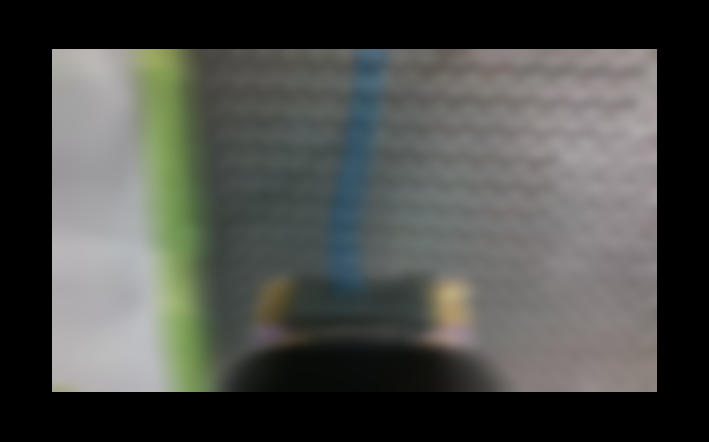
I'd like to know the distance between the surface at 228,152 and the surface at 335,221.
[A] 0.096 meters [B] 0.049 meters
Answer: [A]
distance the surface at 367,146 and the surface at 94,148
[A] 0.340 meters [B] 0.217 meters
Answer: [B]
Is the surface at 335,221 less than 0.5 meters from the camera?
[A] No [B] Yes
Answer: [B]
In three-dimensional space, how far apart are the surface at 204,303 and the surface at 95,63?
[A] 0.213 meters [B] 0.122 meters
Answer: [A]
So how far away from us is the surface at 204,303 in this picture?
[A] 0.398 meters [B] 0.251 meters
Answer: [A]
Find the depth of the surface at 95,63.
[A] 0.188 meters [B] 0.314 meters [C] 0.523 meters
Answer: [B]
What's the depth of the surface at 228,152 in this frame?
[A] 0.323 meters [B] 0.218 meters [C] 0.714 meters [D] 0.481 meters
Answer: [A]
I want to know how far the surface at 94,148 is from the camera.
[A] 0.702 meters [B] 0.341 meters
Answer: [B]
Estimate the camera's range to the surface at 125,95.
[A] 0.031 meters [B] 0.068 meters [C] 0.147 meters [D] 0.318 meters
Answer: [D]
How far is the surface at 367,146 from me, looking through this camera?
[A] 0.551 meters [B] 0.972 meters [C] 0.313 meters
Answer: [C]
